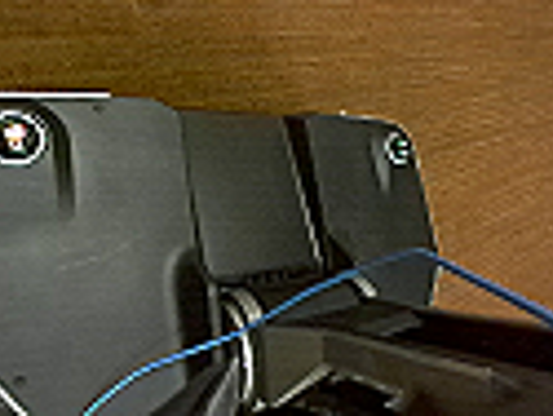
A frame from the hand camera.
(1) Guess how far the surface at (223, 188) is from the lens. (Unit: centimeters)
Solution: 55.6
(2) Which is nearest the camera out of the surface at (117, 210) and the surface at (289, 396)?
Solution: surface at (289, 396)
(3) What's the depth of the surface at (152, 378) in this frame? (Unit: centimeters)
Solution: 42.9
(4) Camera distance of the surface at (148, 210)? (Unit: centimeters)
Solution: 46.6
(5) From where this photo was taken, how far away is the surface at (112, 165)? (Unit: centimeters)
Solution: 46.1
